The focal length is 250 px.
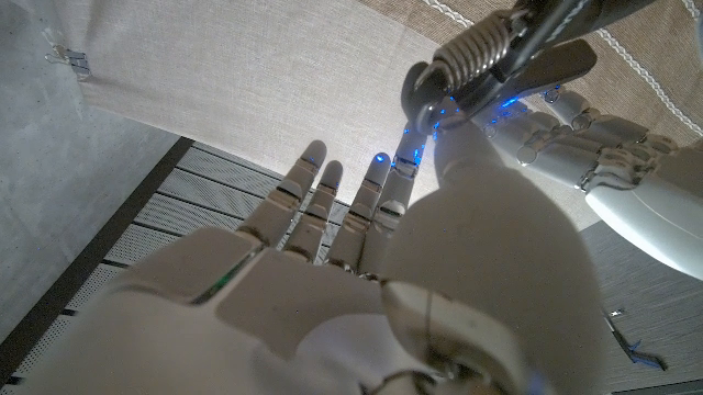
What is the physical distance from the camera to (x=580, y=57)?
0.519 feet

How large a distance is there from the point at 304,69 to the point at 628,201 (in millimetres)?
584

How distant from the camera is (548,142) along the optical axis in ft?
0.56

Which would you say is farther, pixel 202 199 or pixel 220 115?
pixel 202 199

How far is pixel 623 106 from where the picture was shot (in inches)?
22.94

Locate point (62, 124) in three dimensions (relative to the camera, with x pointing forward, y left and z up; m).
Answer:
(0.720, 0.857, 0.221)

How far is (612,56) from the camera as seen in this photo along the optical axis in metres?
0.52

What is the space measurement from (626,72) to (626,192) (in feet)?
2.10

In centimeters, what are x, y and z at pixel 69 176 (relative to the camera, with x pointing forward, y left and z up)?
(80.6, 93.5, 9.1)

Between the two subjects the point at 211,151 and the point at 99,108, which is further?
the point at 211,151

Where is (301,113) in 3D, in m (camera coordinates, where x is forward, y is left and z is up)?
(0.637, 0.140, 0.222)

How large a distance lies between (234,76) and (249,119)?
0.10 meters

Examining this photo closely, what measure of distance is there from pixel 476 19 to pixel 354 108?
11.72 inches

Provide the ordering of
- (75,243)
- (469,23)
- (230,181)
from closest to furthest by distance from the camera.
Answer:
(469,23), (75,243), (230,181)

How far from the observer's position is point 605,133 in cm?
16.6

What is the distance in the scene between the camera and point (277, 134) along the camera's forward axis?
680 mm

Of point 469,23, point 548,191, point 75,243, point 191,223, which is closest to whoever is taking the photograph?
point 469,23

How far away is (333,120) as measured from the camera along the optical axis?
0.64m

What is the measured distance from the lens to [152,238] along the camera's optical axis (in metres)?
1.13

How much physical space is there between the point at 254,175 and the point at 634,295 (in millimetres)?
2421

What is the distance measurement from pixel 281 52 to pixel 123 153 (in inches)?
36.91

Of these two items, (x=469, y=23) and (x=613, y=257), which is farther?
(x=613, y=257)

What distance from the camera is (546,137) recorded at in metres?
0.17
